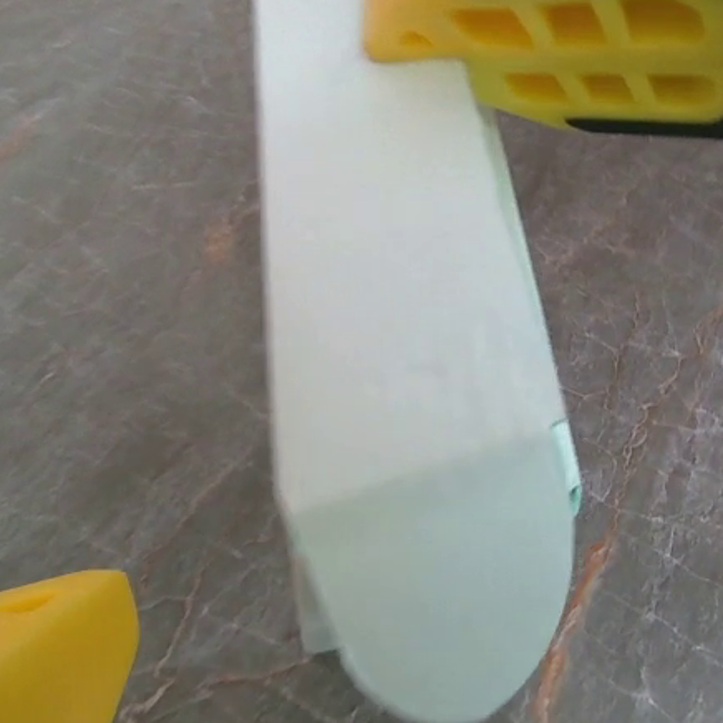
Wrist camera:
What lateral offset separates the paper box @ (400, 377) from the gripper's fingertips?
Left by 0.5 cm

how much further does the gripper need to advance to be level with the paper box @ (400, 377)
0.8 cm

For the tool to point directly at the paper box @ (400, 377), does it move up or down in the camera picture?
Up

